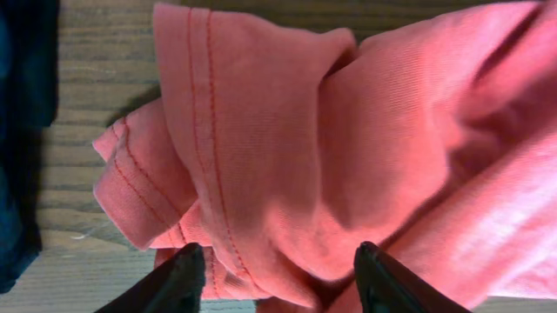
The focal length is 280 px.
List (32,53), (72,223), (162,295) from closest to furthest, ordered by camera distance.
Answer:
(162,295), (32,53), (72,223)

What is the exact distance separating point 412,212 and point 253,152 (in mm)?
62

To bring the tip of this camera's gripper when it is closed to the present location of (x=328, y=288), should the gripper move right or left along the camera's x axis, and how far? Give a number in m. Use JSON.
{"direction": "right", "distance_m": 0.021}

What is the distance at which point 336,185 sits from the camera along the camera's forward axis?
10.3 centimetres

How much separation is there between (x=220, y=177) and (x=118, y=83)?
0.248ft

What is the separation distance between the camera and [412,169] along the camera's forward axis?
98 mm

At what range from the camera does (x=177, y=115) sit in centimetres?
9.2

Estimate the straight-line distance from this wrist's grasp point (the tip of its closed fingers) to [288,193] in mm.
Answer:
22

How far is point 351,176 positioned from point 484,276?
0.065m

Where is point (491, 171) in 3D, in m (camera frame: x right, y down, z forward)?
(0.074, 0.005, 0.099)

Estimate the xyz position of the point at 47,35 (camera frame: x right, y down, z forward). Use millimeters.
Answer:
(-99, -52, 119)

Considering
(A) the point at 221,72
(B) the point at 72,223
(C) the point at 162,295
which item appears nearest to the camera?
(C) the point at 162,295

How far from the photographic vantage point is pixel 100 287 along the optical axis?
0.152m

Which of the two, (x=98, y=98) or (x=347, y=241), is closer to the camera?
(x=347, y=241)

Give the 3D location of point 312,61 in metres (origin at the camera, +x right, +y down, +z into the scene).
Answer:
(0.011, -0.032, 0.094)

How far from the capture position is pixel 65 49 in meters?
0.124

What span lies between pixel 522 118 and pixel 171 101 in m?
0.126

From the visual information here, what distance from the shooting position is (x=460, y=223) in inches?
3.92

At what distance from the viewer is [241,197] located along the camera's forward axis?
0.096 meters

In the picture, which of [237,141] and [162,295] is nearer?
[162,295]

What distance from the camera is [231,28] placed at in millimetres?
90

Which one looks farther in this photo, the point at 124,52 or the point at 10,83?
the point at 124,52

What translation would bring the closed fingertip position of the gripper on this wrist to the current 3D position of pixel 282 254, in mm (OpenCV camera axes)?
(2, 3, 10)

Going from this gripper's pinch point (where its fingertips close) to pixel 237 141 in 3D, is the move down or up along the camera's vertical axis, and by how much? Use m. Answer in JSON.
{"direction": "up", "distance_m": 0.039}

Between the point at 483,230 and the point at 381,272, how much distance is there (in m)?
0.056

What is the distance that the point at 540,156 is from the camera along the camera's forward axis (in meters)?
0.097

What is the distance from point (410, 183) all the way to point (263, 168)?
2.05 inches
